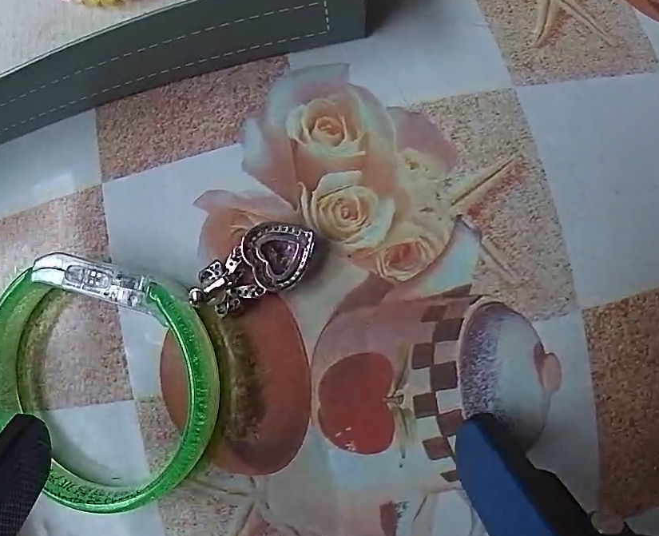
the spot at pixel 490,440-to-spot at pixel 494,348 depth gap - 0.021m
the spot at pixel 297,274 depth from viewpoint - 0.125m
depth to the spot at pixel 10,529 - 0.074m
sensor-to-spot at pixel 590,219 distance - 0.127m
camera depth of the spot at pixel 342,18 - 0.124m
